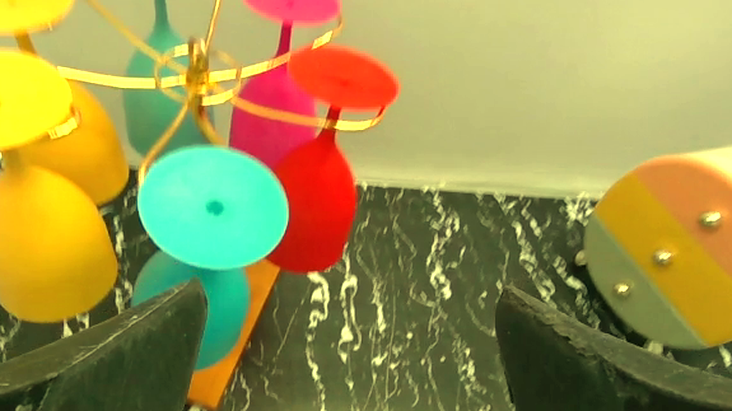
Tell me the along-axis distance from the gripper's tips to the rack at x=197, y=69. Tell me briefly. 8.2 in.
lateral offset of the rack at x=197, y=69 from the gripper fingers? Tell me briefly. Estimate: 4.0 in to the left.
